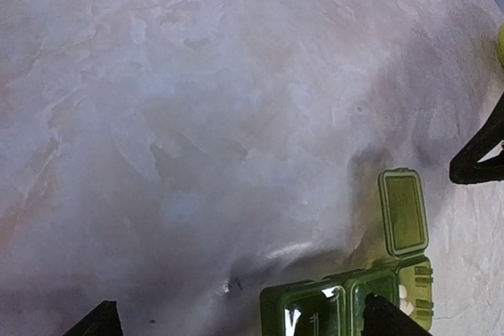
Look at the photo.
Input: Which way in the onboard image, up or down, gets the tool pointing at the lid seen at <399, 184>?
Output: To be aimed dead at the lid seen at <399, 184>, I should move in my camera view up.
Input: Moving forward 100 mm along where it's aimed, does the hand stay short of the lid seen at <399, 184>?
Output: No
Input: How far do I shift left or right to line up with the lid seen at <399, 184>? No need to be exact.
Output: The sideways correction needed to align the end effector with the lid seen at <399, 184> is 76 mm right.
